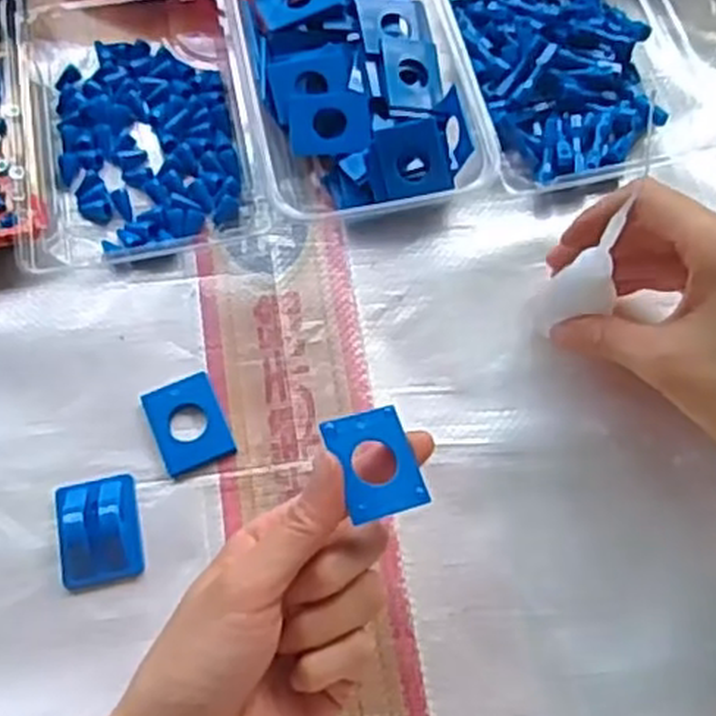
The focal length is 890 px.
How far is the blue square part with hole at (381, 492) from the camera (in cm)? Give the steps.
Opposite edges: (355, 413), (392, 517)
Actual span ≈ 4.1 cm
Apparent span = √((392 − 355)² + (517 − 413)²) = 110 px
Distance = focal length × actual span / apparent span = 890 × 4.1 / 110 = 33.2 cm
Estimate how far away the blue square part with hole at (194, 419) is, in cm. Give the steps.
Opposite edges: (171, 382), (206, 467)
Actual span ≈ 4.2 cm
Apparent span = √((206 − 171)² + (467 − 382)²) = 92 px
Distance = focal length × actual span / apparent span = 890 × 4.2 / 92 = 40.6 cm
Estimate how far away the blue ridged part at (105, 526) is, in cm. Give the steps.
Opposite edges: (94, 480), (107, 587)
Actual span ≈ 4.6 cm
Apparent span = √((107 − 94)² + (587 − 480)²) = 108 px
Distance = focal length × actual span / apparent span = 890 × 4.6 / 108 = 37.9 cm
